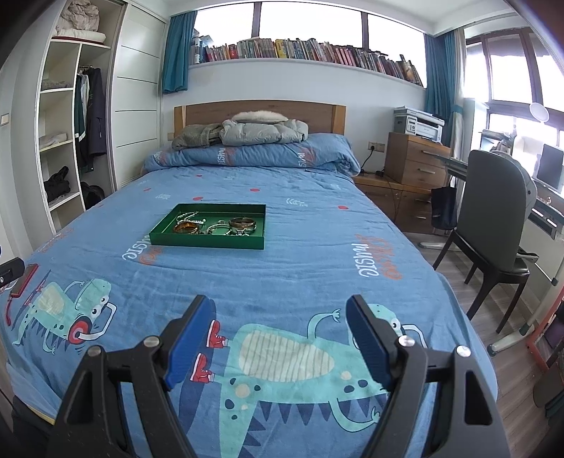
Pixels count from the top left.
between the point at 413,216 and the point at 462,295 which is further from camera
point at 413,216

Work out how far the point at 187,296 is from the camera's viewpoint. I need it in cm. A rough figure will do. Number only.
35

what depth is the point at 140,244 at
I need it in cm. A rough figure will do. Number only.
49

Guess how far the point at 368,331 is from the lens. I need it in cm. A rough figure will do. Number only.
8

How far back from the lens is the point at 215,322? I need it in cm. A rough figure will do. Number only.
31

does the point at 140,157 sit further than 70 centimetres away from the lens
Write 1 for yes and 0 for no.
1

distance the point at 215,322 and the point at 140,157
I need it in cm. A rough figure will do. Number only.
191

